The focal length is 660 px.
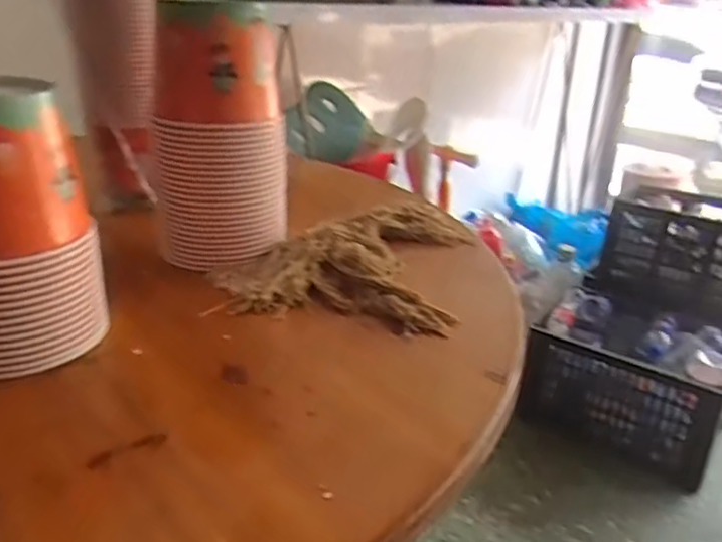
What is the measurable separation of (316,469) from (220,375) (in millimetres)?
164

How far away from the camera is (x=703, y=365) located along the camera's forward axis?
5.158 feet

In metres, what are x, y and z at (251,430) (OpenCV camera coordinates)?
(-0.091, 0.132, 0.548)

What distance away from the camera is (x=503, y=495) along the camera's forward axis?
160.0cm

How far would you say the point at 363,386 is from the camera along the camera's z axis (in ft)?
1.993

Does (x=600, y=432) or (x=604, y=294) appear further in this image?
(x=604, y=294)

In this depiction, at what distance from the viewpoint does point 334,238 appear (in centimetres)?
88.6

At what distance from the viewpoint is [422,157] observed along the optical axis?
1.916 metres

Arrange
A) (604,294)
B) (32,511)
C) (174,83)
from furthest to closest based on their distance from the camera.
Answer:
(604,294)
(174,83)
(32,511)

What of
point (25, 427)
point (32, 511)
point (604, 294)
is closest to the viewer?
point (32, 511)

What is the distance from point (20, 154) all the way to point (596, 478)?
1.571 meters

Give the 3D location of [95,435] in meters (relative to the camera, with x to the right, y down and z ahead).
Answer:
(-0.212, 0.131, 0.529)

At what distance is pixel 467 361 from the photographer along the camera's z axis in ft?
2.188

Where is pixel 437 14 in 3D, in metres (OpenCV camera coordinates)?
(0.202, -0.675, 1.750)

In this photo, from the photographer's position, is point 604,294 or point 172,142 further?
point 604,294

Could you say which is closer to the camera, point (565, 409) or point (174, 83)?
point (174, 83)

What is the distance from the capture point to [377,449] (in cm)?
54.1

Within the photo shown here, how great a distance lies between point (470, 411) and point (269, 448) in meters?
0.191

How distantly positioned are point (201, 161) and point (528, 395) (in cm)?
120.4

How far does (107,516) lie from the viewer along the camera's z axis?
17.91 inches

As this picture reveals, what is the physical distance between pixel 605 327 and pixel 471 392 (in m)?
1.372

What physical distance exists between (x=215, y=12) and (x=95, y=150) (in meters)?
0.407

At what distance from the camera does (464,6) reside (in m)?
1.751
